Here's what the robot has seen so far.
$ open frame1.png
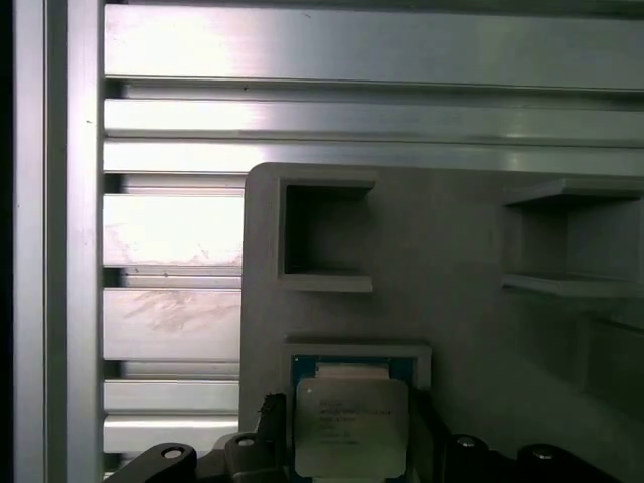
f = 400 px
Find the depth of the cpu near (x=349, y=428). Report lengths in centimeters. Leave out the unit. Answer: 15.0
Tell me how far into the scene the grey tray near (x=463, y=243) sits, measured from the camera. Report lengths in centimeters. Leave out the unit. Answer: 16.5
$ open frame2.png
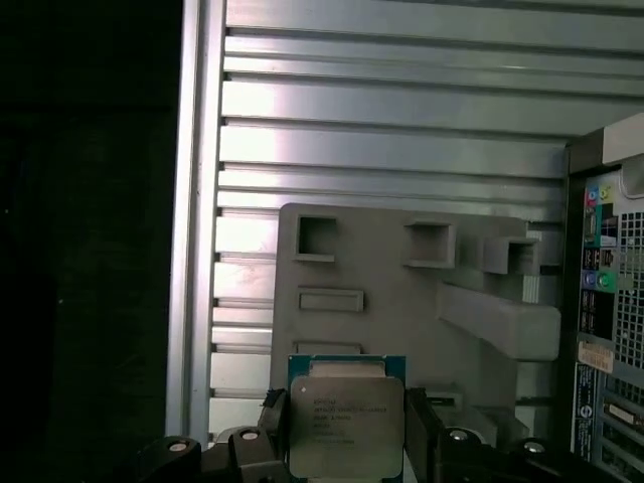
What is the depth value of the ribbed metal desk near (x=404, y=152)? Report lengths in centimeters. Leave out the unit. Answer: 35.2
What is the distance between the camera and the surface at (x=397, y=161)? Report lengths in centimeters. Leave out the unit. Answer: 35.1
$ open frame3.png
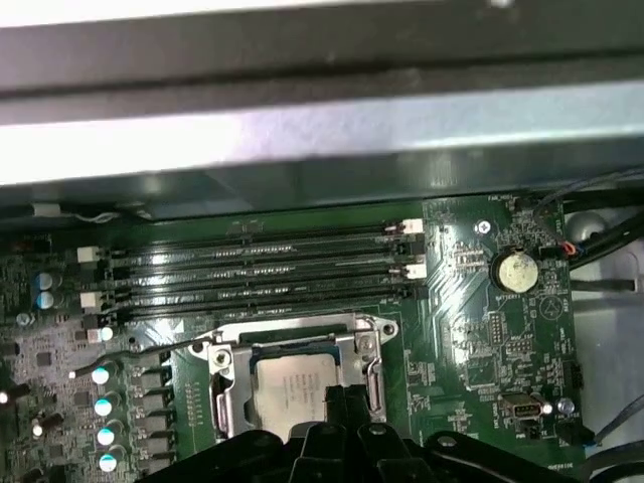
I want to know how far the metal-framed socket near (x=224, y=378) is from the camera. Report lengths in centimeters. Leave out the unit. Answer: 19.5
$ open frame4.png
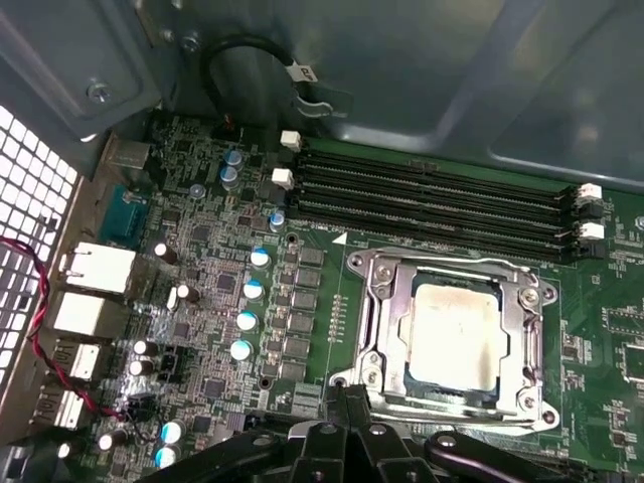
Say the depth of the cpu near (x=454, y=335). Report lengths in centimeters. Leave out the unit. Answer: 17.7
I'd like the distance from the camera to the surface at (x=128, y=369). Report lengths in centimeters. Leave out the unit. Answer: 17.1
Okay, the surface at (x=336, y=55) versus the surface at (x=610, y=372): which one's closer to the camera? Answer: surface at (x=336, y=55)
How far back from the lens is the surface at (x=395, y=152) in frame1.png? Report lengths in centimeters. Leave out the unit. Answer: 17.1
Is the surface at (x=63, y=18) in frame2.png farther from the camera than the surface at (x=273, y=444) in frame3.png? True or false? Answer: True
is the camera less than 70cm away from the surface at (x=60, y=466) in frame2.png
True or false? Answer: False
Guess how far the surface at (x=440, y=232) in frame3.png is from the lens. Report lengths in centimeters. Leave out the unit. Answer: 20.2
